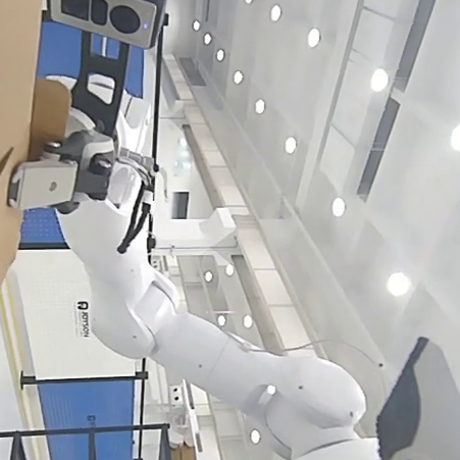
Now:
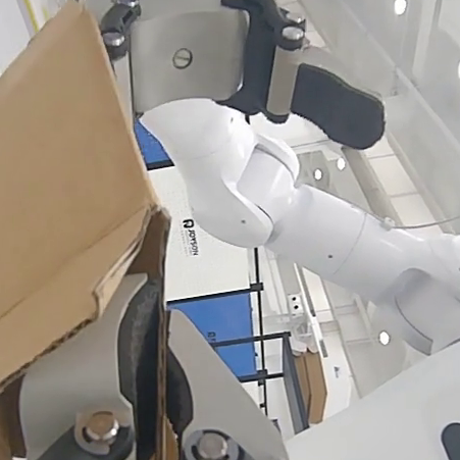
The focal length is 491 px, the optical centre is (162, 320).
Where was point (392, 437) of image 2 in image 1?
out of view
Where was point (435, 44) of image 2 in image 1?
[315, 182]
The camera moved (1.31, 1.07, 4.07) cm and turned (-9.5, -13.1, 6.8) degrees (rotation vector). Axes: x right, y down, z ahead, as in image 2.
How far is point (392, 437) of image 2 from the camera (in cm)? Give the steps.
Match in image 1: out of view, so can't triangulate
Estimated depth ~ 43.0 cm
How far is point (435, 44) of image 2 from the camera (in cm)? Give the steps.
Match in image 1: (315, 182)
Lens distortion: too large to triangulate
Estimated depth ~ 484.6 cm
